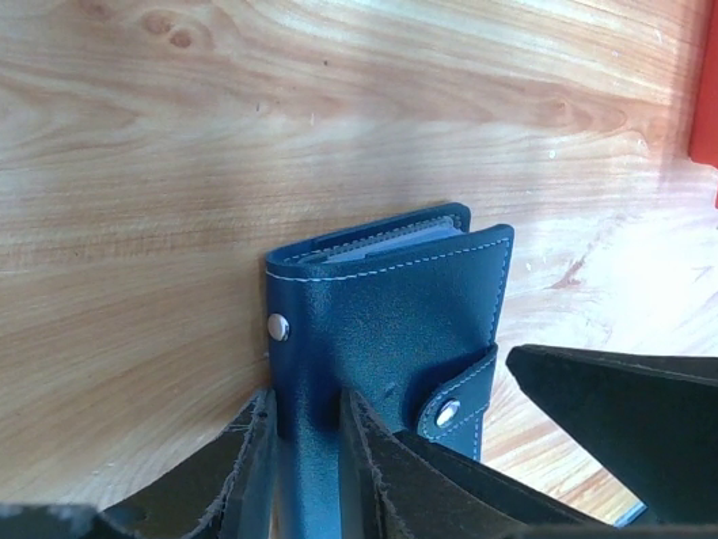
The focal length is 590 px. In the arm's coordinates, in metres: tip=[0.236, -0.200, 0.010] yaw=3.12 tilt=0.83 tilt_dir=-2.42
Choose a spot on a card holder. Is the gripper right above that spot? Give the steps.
Card holder: pixel (384, 291)
Going straight down, the gripper lands at: (303, 400)
Error right in the picture ≈ 0.017 m
Error up in the picture ≈ 0.028 m
Picture right, in the arm's axes = (cos(yaw), sin(yaw)) = (cos(3.12), sin(3.12)) = (-1.000, 0.022)
Picture up, in the arm's axes = (-sin(yaw), cos(yaw)) = (-0.022, -1.000)
Move = error right × picture right + error up × picture up = 0.017 × (-1.000, 0.022) + 0.028 × (-0.022, -1.000) = (-0.018, -0.028) m
Goal = tip + move = (0.236, -0.200) + (-0.018, -0.028) = (0.218, -0.228) m
Length of the move = √((-0.018)² + (-0.028)²) = 0.033 m
Lined up (within 0.02 m)? 0.033 ≥ 0.02, so no
